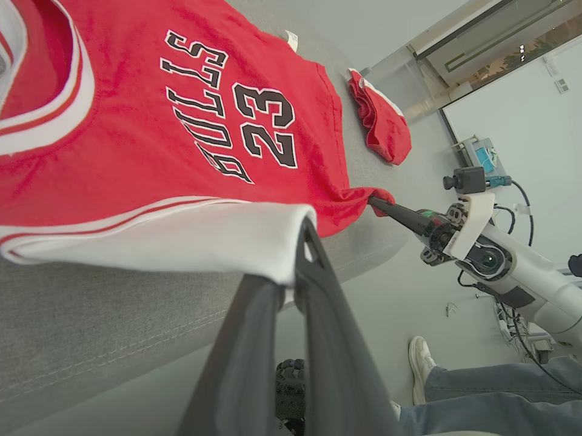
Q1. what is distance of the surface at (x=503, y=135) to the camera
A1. 2881 mm from the camera.

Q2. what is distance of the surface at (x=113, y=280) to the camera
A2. 187 mm from the camera.

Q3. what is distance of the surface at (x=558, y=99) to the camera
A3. 2620 mm from the camera.

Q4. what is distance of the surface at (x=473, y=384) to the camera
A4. 894 mm from the camera.

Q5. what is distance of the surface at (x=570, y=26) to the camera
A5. 2565 mm from the camera.

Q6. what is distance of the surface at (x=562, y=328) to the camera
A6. 351 mm from the camera.

